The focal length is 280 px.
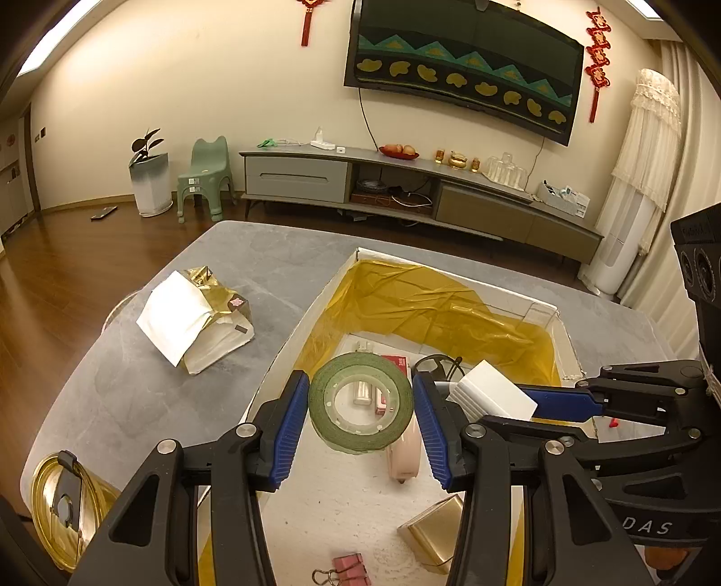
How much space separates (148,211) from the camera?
157.7 centimetres

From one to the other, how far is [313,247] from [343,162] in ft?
3.338

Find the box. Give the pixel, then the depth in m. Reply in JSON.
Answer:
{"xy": [458, 281], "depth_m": 0.254}

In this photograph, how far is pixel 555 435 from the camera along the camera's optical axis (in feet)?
0.272

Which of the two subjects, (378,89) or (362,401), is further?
(378,89)

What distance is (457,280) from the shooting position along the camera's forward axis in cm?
25.4

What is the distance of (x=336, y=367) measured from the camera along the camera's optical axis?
0.127 meters

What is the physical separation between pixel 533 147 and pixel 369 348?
1852 millimetres

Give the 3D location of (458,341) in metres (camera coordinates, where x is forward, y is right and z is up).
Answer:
(0.299, 0.112, -0.041)

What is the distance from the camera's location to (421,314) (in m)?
0.291

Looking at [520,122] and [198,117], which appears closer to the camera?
[520,122]

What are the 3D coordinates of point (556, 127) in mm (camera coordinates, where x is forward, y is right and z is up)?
(1116, 1217, 1101)

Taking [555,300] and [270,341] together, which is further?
[555,300]

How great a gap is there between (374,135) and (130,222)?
1959 millimetres

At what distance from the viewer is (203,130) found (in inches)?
57.90

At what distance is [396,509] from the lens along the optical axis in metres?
0.191

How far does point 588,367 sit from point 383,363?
0.430m

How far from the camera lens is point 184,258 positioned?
437 mm
